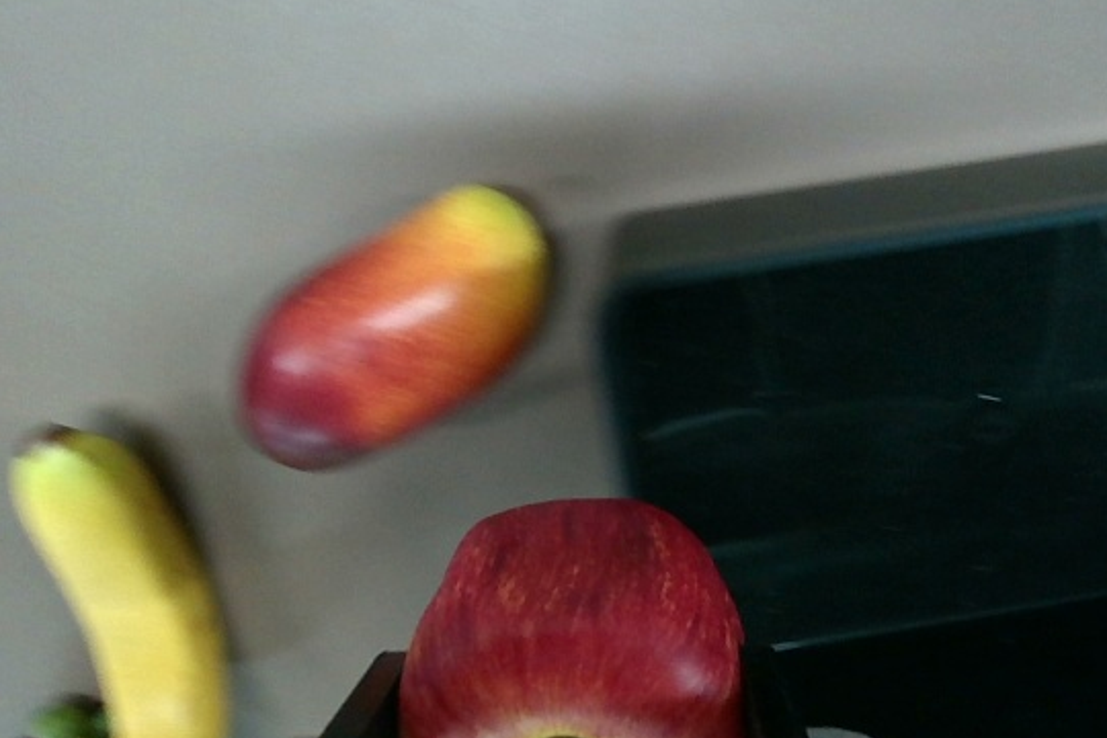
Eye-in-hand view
(1) If every pixel's x is replaced by image width minus x, does the apple seen at 572,683 then sit to the right or left of the mango seen at 394,331?
Solution: Left
(2) Suppose the photo is turned upside down. Does the mango seen at 394,331 end up nearer the bottom than the apple seen at 572,683?
Solution: Yes
(3) Stretching a string straight from the camera to each, which of the apple seen at 572,683 or the mango seen at 394,331 needs more string?
Solution: The mango
(4) Imagine a barrier running down the left edge of the frame. Which would be nearer to it sideways, the apple seen at 572,683 or the mango seen at 394,331?
Solution: The mango
